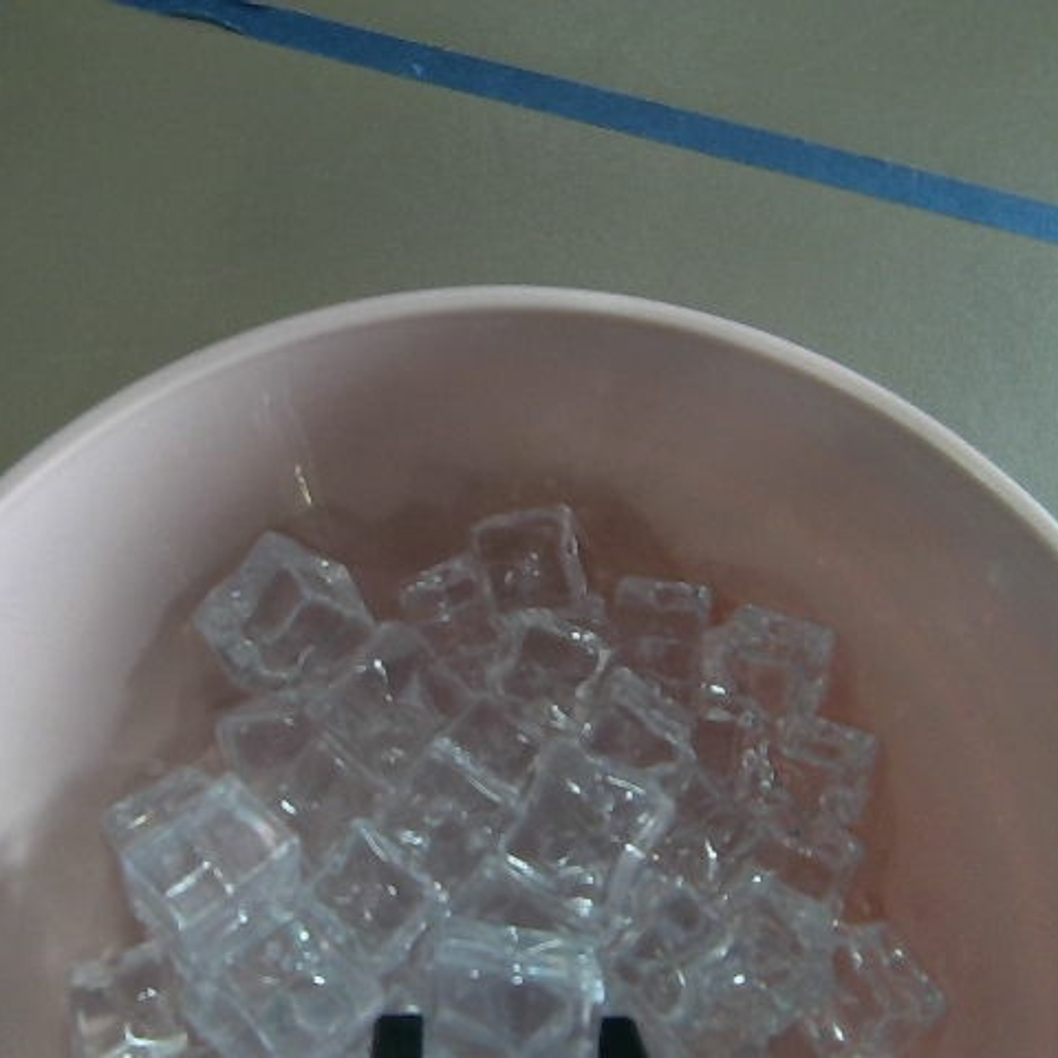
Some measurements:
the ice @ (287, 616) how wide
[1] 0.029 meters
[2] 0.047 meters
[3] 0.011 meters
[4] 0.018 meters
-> 1
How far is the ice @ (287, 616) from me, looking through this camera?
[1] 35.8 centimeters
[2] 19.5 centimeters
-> 2
